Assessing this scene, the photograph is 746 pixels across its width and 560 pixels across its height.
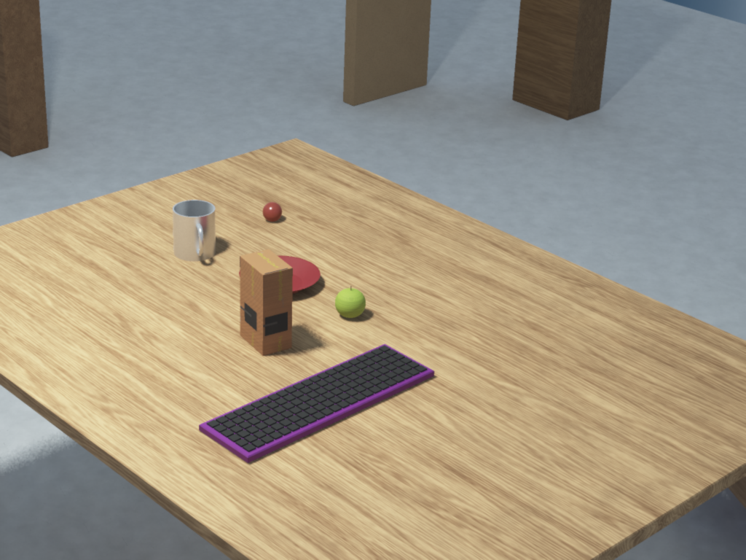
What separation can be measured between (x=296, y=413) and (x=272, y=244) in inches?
27.54

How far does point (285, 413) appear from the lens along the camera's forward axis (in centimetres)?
257.2

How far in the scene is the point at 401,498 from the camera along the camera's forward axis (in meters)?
2.393

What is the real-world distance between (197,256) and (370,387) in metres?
0.623

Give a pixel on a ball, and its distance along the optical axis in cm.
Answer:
[272,211], 327.8 cm

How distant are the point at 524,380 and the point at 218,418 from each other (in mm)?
566

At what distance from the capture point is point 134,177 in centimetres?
545.0

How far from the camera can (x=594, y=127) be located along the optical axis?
6.068 metres

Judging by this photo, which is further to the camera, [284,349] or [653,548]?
[653,548]

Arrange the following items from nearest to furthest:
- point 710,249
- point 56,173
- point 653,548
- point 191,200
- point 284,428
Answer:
point 284,428, point 191,200, point 653,548, point 710,249, point 56,173

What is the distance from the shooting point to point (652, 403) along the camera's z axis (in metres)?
2.679

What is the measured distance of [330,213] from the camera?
335.6 cm

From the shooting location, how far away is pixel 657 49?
7001mm

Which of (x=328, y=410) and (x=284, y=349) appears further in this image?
(x=284, y=349)

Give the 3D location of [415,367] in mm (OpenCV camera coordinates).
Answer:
(77, 158, 2727)

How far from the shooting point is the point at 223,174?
3.529m

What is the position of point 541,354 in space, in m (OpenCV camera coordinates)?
(0.315, 0.138, 2.824)

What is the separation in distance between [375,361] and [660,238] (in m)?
2.615

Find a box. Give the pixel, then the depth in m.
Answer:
[266,302], 2.731 m
